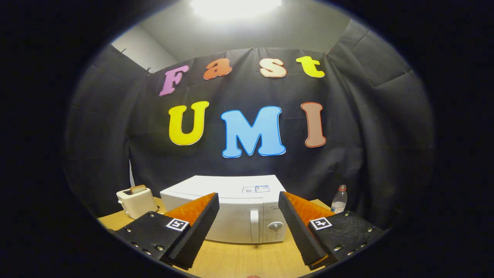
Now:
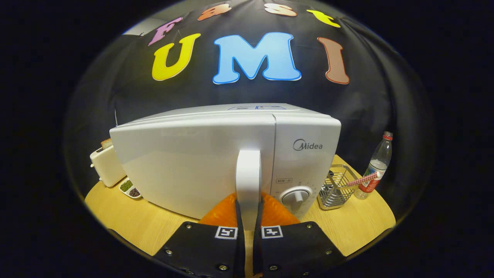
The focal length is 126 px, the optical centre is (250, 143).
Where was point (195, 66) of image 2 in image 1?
[207, 137]
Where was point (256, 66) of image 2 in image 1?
[253, 144]
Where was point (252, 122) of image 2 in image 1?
[256, 204]
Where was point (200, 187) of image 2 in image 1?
[233, 227]
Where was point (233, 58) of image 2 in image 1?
[236, 136]
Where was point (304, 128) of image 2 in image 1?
[274, 204]
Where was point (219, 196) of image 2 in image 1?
[242, 230]
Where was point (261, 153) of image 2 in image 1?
[259, 213]
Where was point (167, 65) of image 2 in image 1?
[183, 131]
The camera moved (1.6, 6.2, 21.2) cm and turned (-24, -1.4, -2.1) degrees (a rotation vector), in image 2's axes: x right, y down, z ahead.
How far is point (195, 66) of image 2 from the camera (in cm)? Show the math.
In image 1: (207, 137)
Lens distortion: too large to triangulate
Depth by eye ≈ 40.5 cm
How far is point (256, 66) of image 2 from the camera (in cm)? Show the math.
In image 1: (253, 144)
Lens distortion: too large to triangulate
Depth by eye ≈ 39.0 cm
